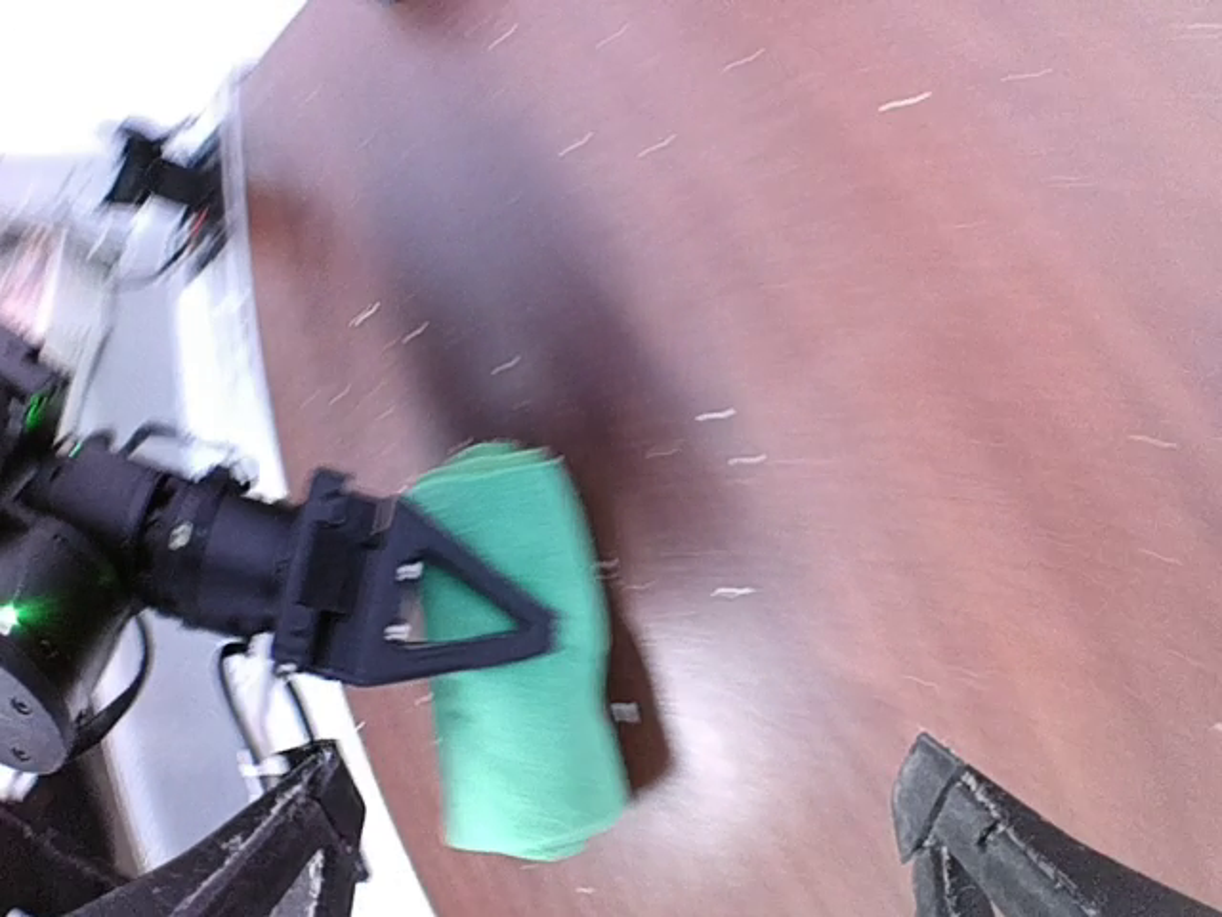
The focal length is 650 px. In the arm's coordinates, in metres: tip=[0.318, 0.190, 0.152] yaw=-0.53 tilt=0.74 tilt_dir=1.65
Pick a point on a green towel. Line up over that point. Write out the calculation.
Green towel: at (531, 765)
Going straight down, the gripper lands at: (815, 667)
Error right in the picture: about -0.097 m
Error up in the picture: about -0.037 m
Picture right, in the arm's axes = (cos(yaw), sin(yaw)) = (cos(-0.53), sin(-0.53)) = (0.863, -0.506)
Picture up, in the arm's axes = (-sin(yaw), cos(yaw)) = (0.506, 0.863)
Move = error right * picture right + error up * picture up = -0.097 * (0.863, -0.506) + (-0.037) * (0.506, 0.863) = (-0.102, 0.017) m
New position = tip + move = (0.318, 0.190) + (-0.102, 0.017) = (0.216, 0.207) m
Distance to move = sqrt((-0.102)^2 + 0.017^2) = 0.103 m
Lined up already (within 0.02 m)? 0.103 >= 0.02, so no
